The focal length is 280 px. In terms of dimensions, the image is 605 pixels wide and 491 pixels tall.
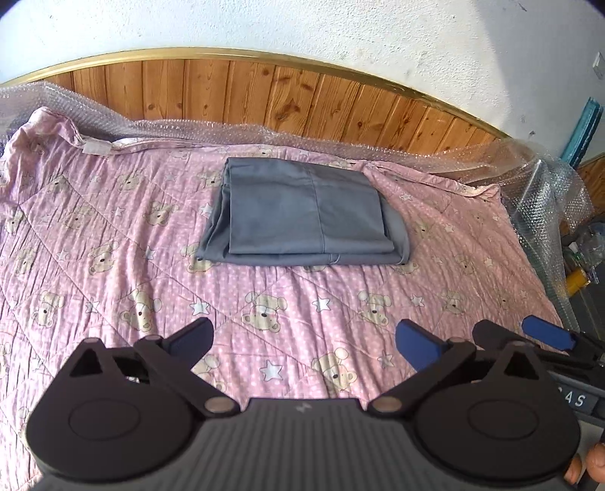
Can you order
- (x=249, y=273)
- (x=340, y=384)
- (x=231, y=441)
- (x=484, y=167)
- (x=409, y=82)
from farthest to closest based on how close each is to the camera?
1. (x=484, y=167)
2. (x=409, y=82)
3. (x=249, y=273)
4. (x=340, y=384)
5. (x=231, y=441)

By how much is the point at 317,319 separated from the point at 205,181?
0.33m

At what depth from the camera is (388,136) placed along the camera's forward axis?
0.62m

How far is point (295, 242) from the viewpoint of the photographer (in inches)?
16.46

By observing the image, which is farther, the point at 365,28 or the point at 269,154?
the point at 269,154

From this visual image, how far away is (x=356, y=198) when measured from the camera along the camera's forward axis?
1.627 feet

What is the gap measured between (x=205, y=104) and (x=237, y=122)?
81 millimetres

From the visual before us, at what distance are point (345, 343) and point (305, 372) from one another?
70 mm

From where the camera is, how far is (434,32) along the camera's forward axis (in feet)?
1.33

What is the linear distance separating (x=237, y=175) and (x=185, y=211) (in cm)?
11.5

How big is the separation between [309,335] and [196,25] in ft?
1.87

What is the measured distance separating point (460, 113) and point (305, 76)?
1.303 feet

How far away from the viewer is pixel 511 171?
671 mm

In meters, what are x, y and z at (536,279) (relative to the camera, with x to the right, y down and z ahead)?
(0.646, 0.077, 0.573)

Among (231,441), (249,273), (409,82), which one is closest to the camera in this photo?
(231,441)

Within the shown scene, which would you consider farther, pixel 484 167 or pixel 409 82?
pixel 484 167

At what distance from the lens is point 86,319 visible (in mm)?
288

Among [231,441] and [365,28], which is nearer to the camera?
[231,441]

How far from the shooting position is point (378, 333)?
1.289ft

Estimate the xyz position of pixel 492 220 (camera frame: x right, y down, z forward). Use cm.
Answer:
(55.0, -9.2, 67.8)

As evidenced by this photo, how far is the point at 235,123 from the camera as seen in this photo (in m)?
0.55

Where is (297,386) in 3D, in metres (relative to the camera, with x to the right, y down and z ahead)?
(-0.009, 0.169, 0.321)

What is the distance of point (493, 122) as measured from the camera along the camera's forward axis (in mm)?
577
